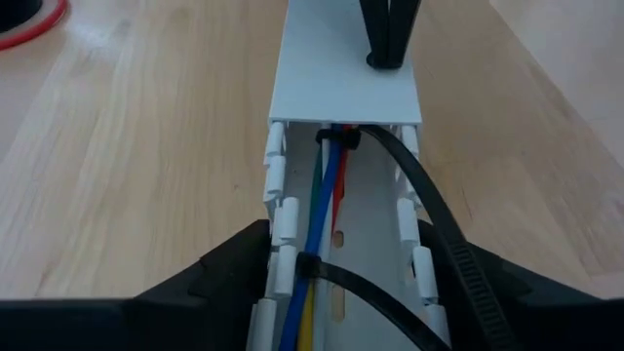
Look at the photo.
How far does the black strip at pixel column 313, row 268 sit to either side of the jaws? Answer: Left: 10 mm
